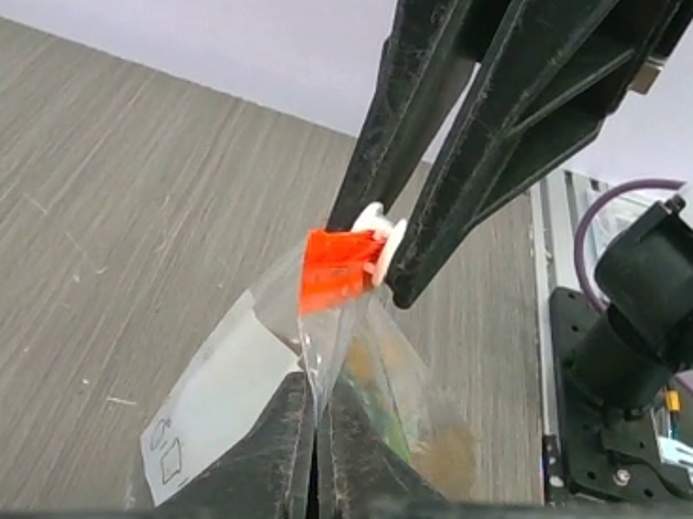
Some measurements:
**Give me the depth of the surface at 42,63. Use inches. Digits only.**
26

**between the surface at 95,159 and the surface at 342,74 which is further from camera**
surface at 342,74

**Depth reading at the surface at 422,240 in inches? Digits only.**
6

**In this image, is the surface at 46,238 over 10 inches away from the camera? Reply YES or NO.**
YES

**What's the range from the camera to the surface at 108,66 in inches? Digits only.**
27

**Would you say the surface at 82,63 lies more than 70 inches from where the camera is? Reply YES or NO.**
NO

